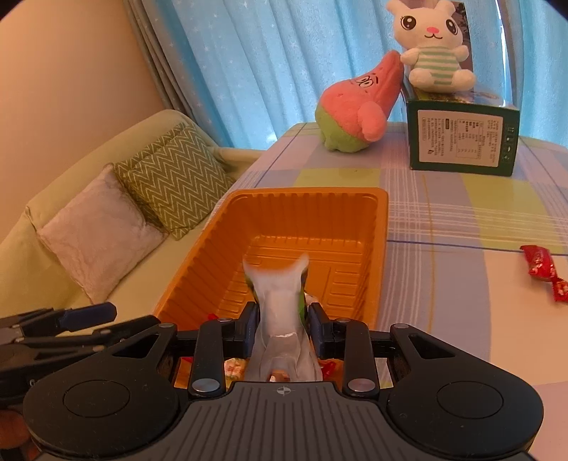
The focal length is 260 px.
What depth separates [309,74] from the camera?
29.51 inches

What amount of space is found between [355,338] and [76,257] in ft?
3.651

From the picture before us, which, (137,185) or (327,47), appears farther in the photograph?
(137,185)

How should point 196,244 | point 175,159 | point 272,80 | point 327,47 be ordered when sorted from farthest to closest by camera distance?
point 175,159, point 272,80, point 327,47, point 196,244

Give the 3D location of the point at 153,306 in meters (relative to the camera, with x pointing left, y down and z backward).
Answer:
(0.444, 0.209, -0.820)

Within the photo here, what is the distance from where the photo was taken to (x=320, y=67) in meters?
0.700

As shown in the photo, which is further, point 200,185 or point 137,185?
point 200,185

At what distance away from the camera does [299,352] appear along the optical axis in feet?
0.390

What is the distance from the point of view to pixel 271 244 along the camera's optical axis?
14.70 inches

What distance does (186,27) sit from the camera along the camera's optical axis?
2.780 ft

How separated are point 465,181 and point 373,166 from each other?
0.171 metres

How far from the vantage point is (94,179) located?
89.5 centimetres

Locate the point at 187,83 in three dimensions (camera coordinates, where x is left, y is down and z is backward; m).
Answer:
(0.483, -0.821, -1.102)

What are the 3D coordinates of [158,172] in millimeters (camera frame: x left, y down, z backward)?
(509, -296, -972)

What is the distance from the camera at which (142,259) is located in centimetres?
100.8

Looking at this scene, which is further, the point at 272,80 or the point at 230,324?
the point at 272,80

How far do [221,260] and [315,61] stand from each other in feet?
2.370

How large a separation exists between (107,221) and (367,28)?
1140 millimetres

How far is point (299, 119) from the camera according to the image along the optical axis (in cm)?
95.0

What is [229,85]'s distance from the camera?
1.039 metres

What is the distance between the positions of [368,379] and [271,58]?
1.037 metres

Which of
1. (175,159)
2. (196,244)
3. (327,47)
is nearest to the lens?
(196,244)

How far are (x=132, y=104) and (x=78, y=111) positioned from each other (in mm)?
327
